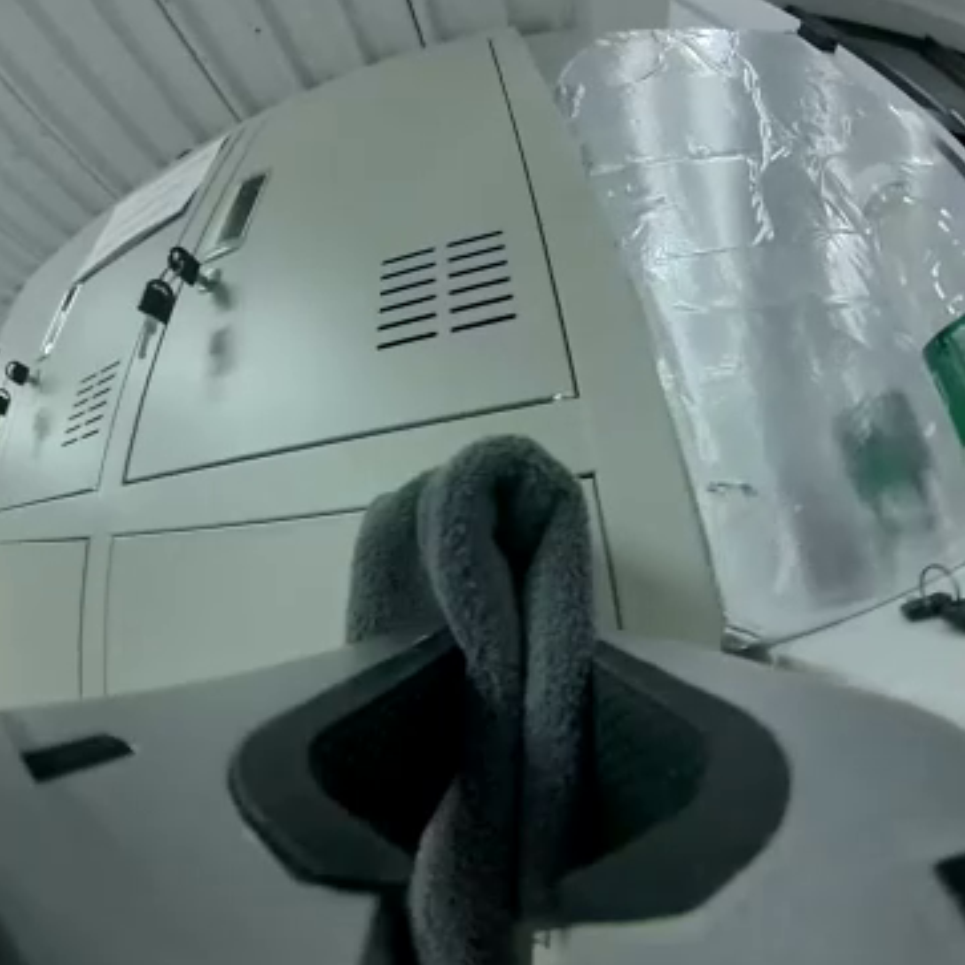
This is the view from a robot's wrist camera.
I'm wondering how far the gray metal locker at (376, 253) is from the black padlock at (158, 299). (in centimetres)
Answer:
Around 13.7cm.
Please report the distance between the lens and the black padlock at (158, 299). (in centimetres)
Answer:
Around 18.7cm.
